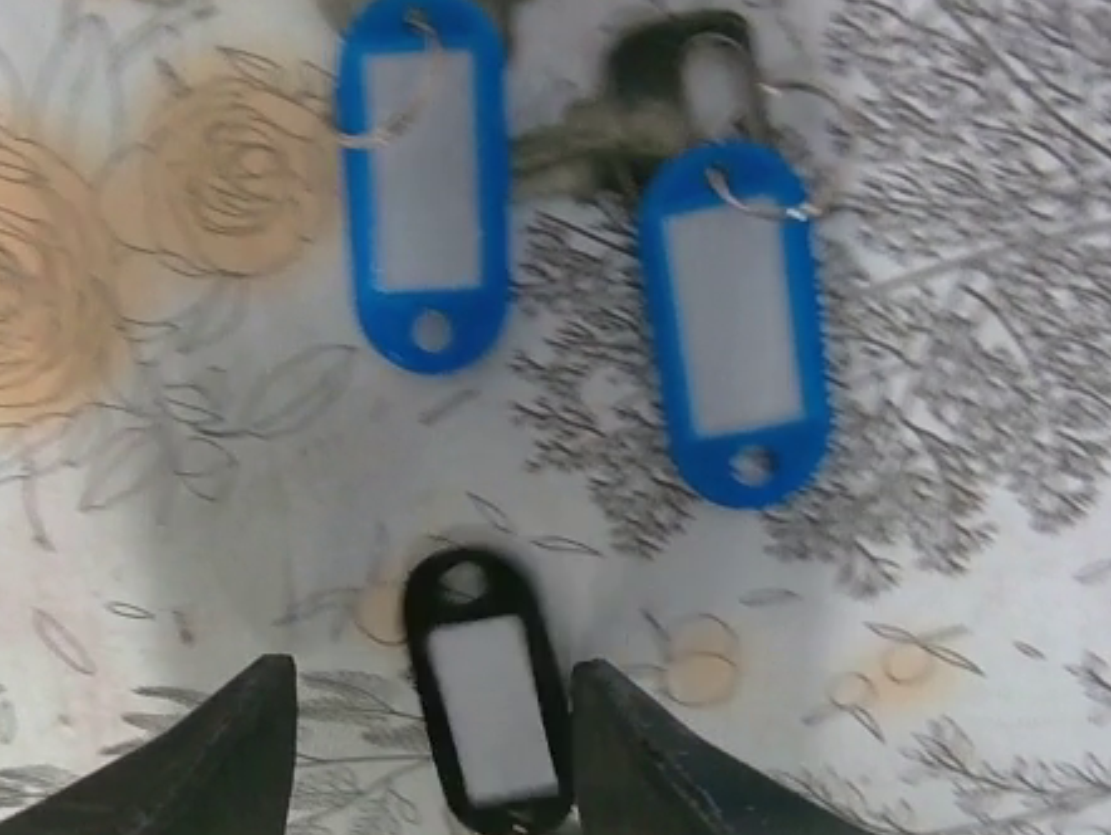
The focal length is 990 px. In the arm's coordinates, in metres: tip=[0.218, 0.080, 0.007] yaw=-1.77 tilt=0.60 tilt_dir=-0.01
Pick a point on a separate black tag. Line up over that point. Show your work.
Separate black tag: pixel (491, 687)
Where the gripper would land: (435, 674)
Offset right in the picture: about 0.009 m
Offset up in the picture: about -0.002 m
Picture right, in the arm's axes = (cos(yaw), sin(yaw)) = (cos(-1.77), sin(-1.77)) = (-0.198, -0.980)
Picture up, in the arm's axes = (-sin(yaw), cos(yaw)) = (0.980, -0.198)
Move = offset right * picture right + offset up * picture up = 0.009 * (-0.198, -0.980) + (-0.002) * (0.980, -0.198) = (-0.004, -0.008) m
New position = tip + move = (0.218, 0.080) + (-0.004, -0.008) = (0.214, 0.072) m
Distance to move = sqrt((-0.004)^2 + (-0.008)^2) = 0.009 m
Lined up already (within 0.02 m)? 0.009 < 0.02, so yes
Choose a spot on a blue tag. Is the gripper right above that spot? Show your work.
Blue tag: pixel (431, 192)
Where the gripper would land: (435, 674)
Offset right in the picture: about 0.000 m
Offset up in the picture: about 0.070 m
Picture right, in the arm's axes = (cos(yaw), sin(yaw)) = (cos(-1.77), sin(-1.77)) = (-0.198, -0.980)
Picture up, in the arm's axes = (-sin(yaw), cos(yaw)) = (0.980, -0.198)
Move = offset right * picture right + offset up * picture up = 0.000 * (-0.198, -0.980) + 0.070 * (0.980, -0.198) = (0.069, -0.014) m
New position = tip + move = (0.218, 0.080) + (0.069, -0.014) = (0.287, 0.066) m
Distance to move = sqrt(0.069^2 + (-0.014)^2) = 0.070 m
Lined up (within 0.02 m)? 0.070 >= 0.02, so no
